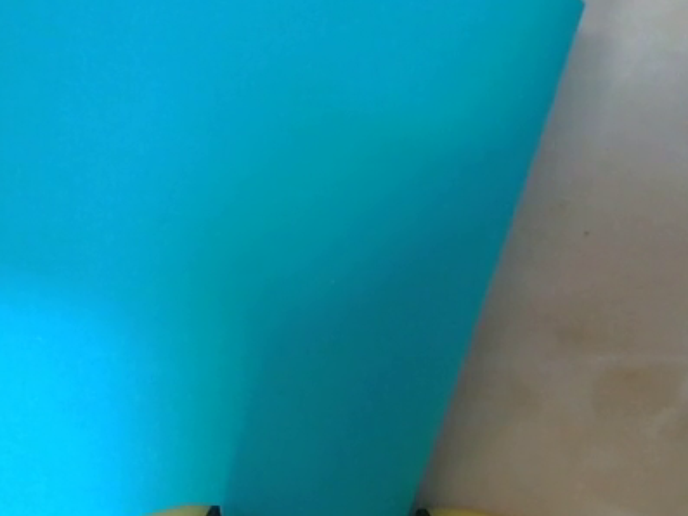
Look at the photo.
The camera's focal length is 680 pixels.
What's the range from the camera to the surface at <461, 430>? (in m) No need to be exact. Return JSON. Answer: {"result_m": 0.09}
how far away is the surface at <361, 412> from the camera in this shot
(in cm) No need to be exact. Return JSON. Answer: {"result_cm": 9}
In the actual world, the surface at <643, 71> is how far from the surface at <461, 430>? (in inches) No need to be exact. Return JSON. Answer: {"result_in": 2}
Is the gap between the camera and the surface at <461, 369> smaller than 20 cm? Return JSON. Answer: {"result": true}
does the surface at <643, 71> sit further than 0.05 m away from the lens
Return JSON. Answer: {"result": true}
